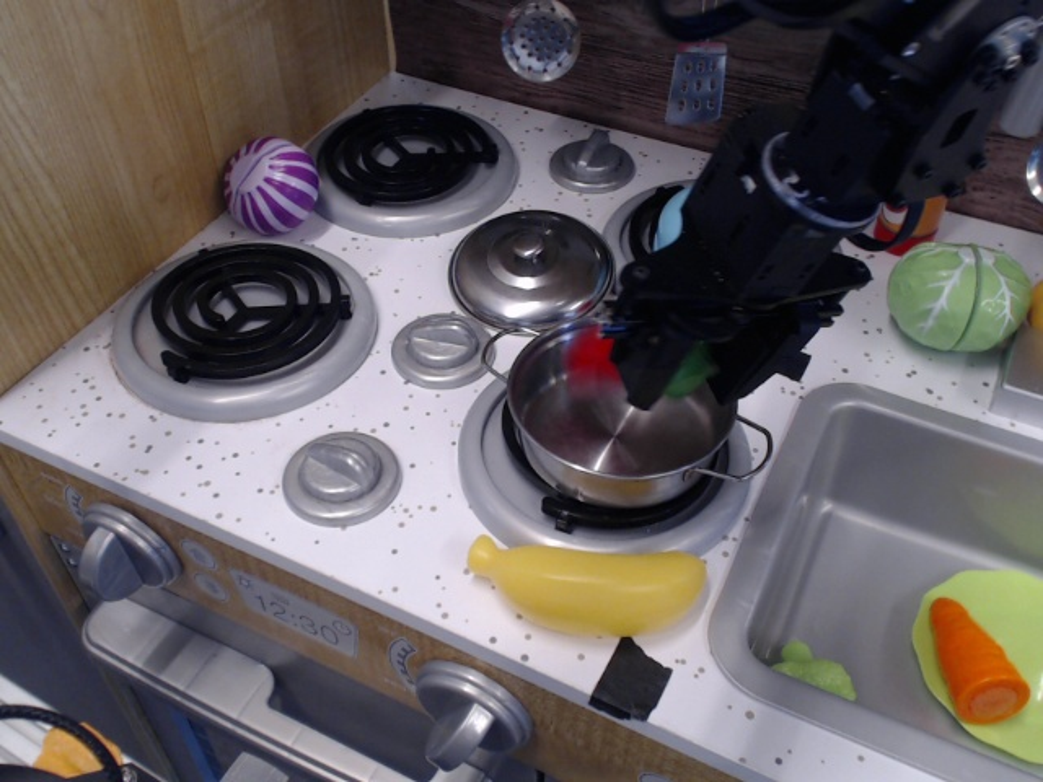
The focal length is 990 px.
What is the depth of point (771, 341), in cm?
36.9
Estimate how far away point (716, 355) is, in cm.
40.2
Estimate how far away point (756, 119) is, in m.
0.317
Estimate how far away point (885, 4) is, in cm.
22.5
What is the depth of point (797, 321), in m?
0.361
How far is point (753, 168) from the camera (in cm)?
31.6
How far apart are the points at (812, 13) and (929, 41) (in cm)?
5.1
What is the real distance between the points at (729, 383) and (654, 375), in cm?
5.5
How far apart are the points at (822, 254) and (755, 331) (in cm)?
6.4
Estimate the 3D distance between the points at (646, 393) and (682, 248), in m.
0.058
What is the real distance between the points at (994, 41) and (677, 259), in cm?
11.7
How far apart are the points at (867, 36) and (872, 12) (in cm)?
0.6
